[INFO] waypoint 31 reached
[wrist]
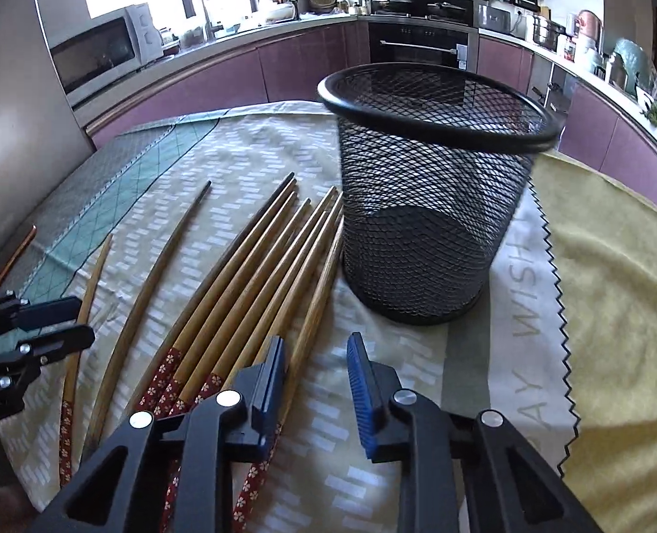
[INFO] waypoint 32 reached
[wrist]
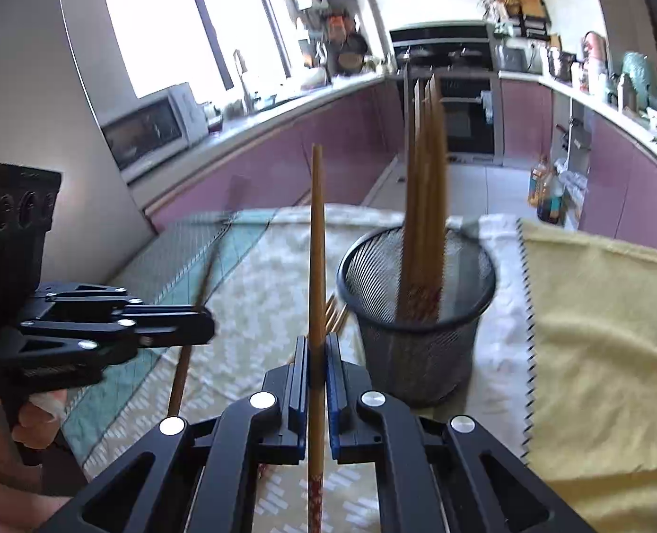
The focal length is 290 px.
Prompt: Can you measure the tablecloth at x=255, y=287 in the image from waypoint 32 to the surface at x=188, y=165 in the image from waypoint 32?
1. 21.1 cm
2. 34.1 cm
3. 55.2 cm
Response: 3.

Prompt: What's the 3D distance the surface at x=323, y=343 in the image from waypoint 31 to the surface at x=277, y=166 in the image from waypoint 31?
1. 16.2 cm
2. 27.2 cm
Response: 1.

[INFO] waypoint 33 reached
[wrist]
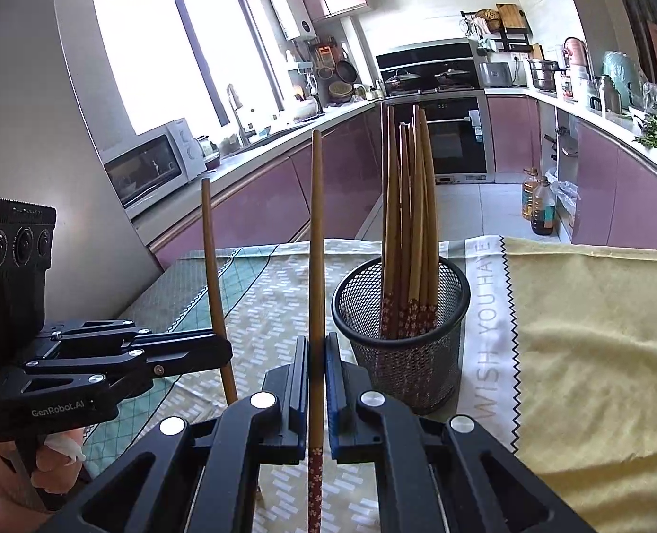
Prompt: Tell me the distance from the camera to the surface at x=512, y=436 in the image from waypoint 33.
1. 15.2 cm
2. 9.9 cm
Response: 1.

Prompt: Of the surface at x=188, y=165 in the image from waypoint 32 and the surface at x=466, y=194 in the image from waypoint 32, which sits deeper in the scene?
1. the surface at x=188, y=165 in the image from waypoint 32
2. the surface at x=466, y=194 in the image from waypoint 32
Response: 2.

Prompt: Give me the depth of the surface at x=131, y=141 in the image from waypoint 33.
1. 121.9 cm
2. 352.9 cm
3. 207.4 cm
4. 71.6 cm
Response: 4.

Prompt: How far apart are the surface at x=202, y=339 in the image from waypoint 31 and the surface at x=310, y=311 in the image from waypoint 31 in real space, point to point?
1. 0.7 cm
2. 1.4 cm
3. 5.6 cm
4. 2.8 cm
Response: 3.

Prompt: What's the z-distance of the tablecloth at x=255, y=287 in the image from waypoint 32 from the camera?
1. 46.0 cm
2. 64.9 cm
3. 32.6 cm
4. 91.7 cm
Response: 3.

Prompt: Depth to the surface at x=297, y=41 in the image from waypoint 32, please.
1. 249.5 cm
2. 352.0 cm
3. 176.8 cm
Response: 3.

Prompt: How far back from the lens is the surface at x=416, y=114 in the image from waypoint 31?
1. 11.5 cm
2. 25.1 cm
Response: 1.

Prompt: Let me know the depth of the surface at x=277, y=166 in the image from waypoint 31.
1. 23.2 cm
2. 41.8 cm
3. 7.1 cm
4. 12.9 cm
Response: 1.

